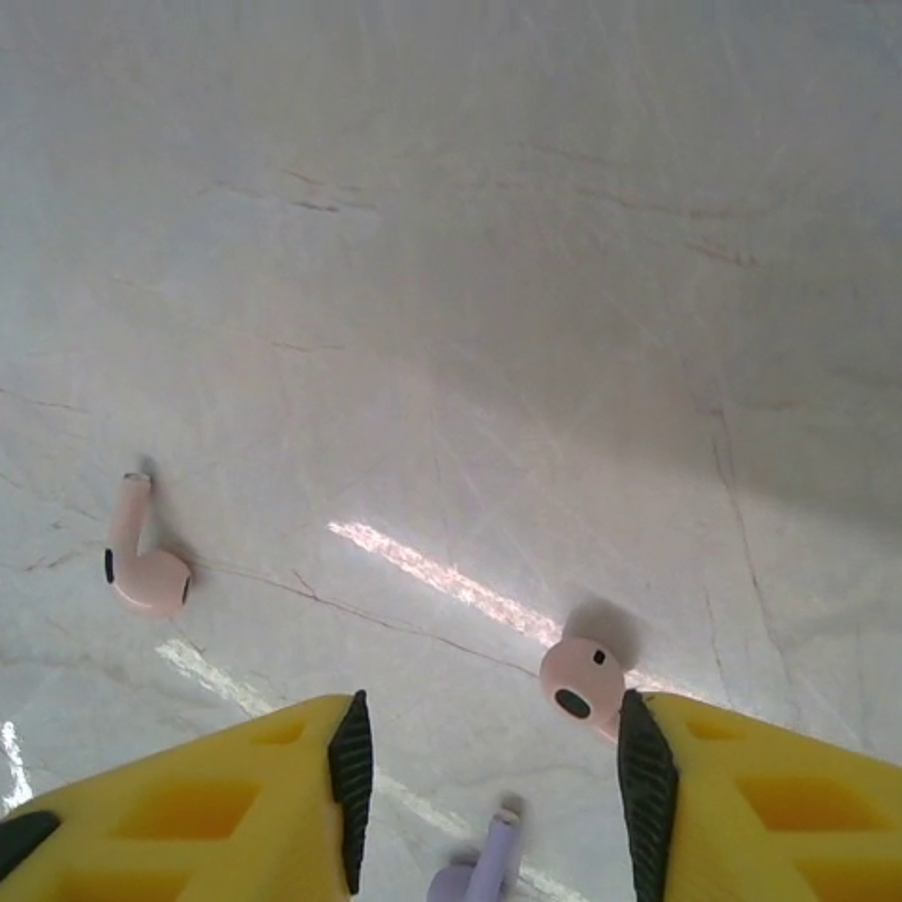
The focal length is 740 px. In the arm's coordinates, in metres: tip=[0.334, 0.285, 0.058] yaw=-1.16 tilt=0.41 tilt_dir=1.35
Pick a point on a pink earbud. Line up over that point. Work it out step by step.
Pink earbud: pixel (583, 681)
Going straight down, the gripper lands at: (577, 590)
Offset right in the picture ≈ 0.003 m
Offset up in the picture ≈ -0.012 m
Picture right, in the arm's axes = (cos(yaw), sin(yaw)) = (cos(-1.16), sin(-1.16)) = (0.399, -0.917)
Picture up, in the arm's axes = (-sin(yaw), cos(yaw)) = (0.917, 0.399)
Move = offset right × picture right + offset up × picture up = 0.003 × (0.399, -0.917) + (-0.012) × (0.917, 0.399) = (-0.010, -0.008) m
Target = tip + move = (0.334, 0.285) + (-0.010, -0.008) = (0.324, 0.277) m
Distance to move = √((-0.010)² + (-0.008)²) = 0.013 m
Lined up before moving (within 0.02 m)? 0.013 < 0.02, so yes
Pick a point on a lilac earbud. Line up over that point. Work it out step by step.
Lilac earbud: pixel (476, 870)
Going straight down, the gripper lands at: (577, 590)
Offset right in the picture ≈ -0.019 m
Offset up in the picture ≈ -0.061 m
Picture right, in the arm's axes = (cos(yaw), sin(yaw)) = (cos(-1.16), sin(-1.16)) = (0.399, -0.917)
Picture up, in the arm's axes = (-sin(yaw), cos(yaw)) = (0.917, 0.399)
Move = offset right × picture right + offset up × picture up = -0.019 × (0.399, -0.917) + (-0.061) × (0.917, 0.399) = (-0.064, -0.007) m
Target = tip + move = (0.334, 0.285) + (-0.064, -0.007) = (0.270, 0.278) m
Distance to move = √((-0.064)² + (-0.007)²) = 0.064 m
Lined up before moving (within 0.02 m)? 0.064 ≥ 0.02, so no
